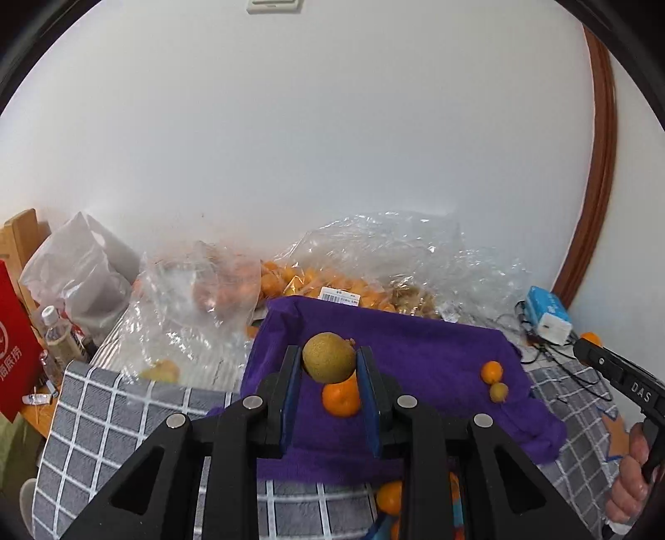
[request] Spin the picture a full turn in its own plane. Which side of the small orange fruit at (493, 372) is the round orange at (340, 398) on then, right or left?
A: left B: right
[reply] A
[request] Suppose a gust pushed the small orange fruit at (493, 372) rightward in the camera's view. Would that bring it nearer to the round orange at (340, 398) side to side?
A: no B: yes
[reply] A
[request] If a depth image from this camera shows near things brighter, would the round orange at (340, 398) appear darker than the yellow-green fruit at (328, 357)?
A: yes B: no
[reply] A
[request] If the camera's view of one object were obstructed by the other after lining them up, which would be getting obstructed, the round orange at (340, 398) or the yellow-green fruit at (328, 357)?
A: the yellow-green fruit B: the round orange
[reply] B
